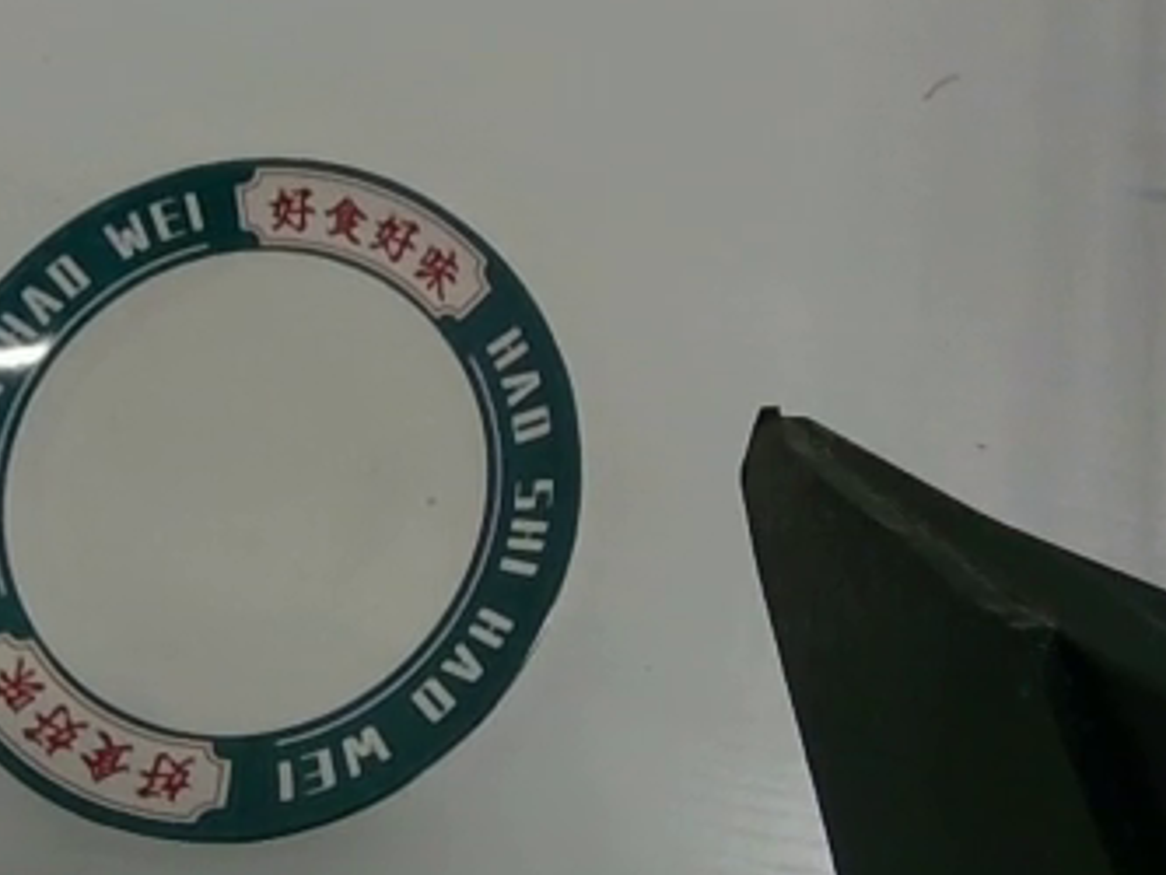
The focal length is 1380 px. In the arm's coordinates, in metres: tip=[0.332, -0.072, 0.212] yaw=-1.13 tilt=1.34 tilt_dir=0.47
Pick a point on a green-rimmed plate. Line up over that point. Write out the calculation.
Green-rimmed plate: pixel (253, 491)
Going straight down, the gripper lands at: (466, 732)
Error right in the image ≈ -0.055 m
Error up in the image ≈ 0.062 m
Image right, in the arm's axes = (cos(yaw), sin(yaw)) = (cos(-1.13), sin(-1.13)) = (0.427, -0.904)
Image up, in the arm's axes = (-sin(yaw), cos(yaw)) = (0.904, 0.427)
Move = error right × image right + error up × image up = -0.055 × (0.427, -0.904) + 0.062 × (0.904, 0.427) = (0.033, 0.076) m
Goal = tip + move = (0.332, -0.072) + (0.033, 0.076) = (0.365, 0.004) m
Distance to move = √(0.033² + 0.076²) = 0.083 m
Lined up already (within 0.02 m)? 0.083 ≥ 0.02, so no
